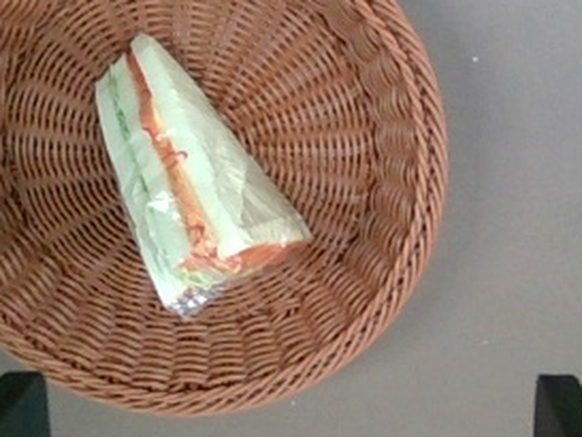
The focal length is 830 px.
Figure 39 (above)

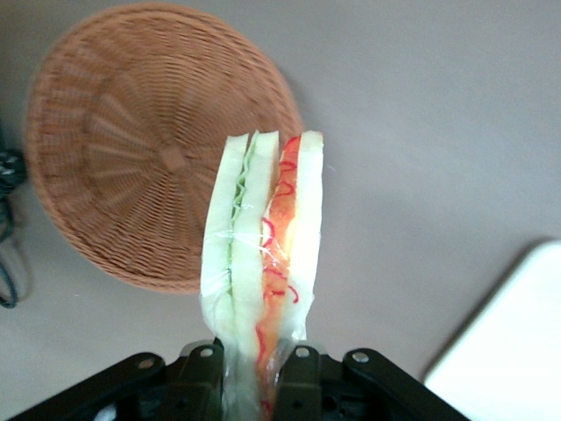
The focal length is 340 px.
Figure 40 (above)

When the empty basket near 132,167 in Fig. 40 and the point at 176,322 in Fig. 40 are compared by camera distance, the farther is the point at 176,322 in Fig. 40.
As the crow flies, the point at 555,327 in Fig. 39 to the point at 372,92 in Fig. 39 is 7.6 inches.
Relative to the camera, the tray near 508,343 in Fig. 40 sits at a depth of 17.0 inches.
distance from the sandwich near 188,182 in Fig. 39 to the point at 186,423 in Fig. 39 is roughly 8.4 inches
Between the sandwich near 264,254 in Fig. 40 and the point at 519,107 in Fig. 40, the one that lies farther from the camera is the point at 519,107 in Fig. 40.
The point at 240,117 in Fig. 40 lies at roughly 14.2 inches from the camera.
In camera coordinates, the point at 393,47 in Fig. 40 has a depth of 13.6 inches.
